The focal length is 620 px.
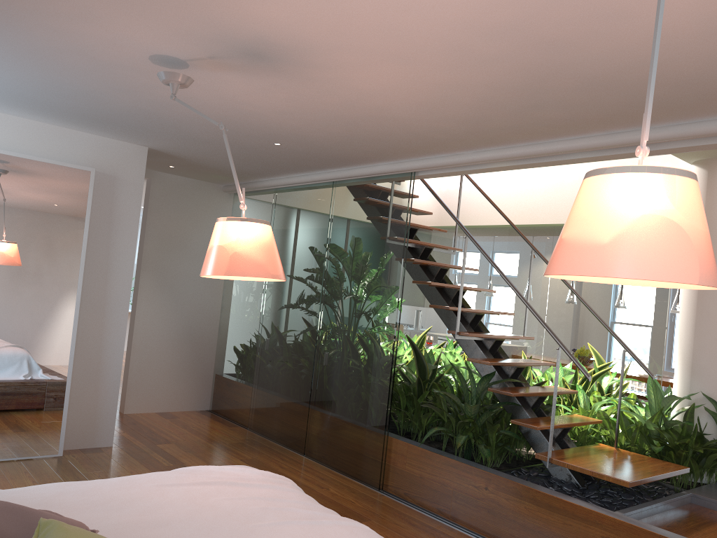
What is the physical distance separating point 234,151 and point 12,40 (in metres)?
2.02

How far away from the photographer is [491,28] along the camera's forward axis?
7.09ft

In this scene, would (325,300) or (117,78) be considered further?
(325,300)

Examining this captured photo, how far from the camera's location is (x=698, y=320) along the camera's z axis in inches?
169

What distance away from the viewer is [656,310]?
216 inches

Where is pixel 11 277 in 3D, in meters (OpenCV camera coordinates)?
(-2.35, 0.05, 4.21)

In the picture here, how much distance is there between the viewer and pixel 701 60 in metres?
2.24

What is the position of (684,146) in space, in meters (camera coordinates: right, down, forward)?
(1.62, -0.61, 3.08)

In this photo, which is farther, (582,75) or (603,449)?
(603,449)

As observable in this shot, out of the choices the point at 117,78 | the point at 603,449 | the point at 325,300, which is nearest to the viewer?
the point at 117,78

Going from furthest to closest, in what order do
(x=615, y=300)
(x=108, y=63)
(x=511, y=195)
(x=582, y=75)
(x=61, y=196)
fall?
(x=511, y=195) → (x=615, y=300) → (x=61, y=196) → (x=108, y=63) → (x=582, y=75)

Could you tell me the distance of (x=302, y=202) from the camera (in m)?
5.50

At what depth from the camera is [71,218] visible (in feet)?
14.6

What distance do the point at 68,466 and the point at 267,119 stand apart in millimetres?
2711

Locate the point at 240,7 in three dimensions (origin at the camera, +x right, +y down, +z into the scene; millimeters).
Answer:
(-419, -929, 2206)

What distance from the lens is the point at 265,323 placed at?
576cm

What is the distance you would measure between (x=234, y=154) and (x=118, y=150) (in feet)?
2.89

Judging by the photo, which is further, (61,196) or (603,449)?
(61,196)

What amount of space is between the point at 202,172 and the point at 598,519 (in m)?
4.36

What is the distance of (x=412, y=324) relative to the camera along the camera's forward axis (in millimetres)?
7755

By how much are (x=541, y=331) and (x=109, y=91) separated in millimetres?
4650

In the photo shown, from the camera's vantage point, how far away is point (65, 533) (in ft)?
4.76

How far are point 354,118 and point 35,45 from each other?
1.60m
